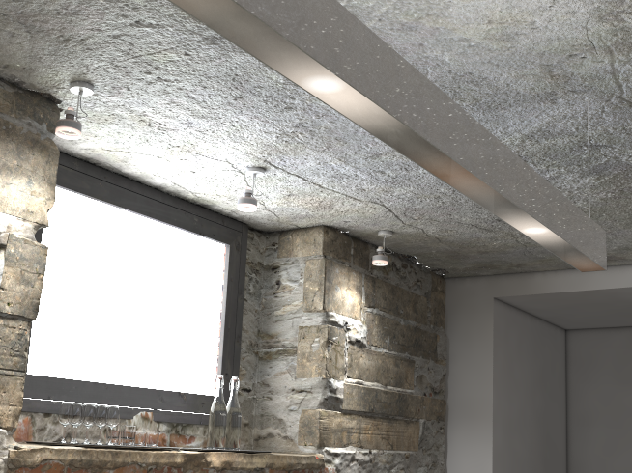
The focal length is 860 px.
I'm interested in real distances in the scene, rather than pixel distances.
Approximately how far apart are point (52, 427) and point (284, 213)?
1.42 meters

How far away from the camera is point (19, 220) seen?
261 cm

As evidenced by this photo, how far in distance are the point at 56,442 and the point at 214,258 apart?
1.24 m

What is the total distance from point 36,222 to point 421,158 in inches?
59.8

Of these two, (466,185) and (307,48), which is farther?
(466,185)

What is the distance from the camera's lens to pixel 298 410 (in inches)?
156

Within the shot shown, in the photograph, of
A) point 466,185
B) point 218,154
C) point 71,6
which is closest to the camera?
point 466,185

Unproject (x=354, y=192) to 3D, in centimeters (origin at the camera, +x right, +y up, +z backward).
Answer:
(16, 18, -356)

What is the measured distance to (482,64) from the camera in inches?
92.9

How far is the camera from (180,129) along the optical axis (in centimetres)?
296

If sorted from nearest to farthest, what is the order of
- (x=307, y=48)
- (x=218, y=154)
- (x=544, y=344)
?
(x=307, y=48), (x=218, y=154), (x=544, y=344)

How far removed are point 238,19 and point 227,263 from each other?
9.67ft

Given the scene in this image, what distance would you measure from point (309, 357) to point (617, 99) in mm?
1966

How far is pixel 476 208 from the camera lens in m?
3.71

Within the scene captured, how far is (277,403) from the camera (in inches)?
157

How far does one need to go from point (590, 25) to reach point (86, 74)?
1415 millimetres

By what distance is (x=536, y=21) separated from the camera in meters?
2.12

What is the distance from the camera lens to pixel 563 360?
6.00m

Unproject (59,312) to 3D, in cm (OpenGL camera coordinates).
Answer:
(-95, -28, -318)

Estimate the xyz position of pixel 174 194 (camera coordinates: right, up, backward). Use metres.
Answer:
(-0.61, 0.18, -3.72)

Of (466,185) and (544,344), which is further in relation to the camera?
(544,344)

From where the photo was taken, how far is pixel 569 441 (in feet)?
19.3

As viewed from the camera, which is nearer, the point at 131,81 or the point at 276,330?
the point at 131,81
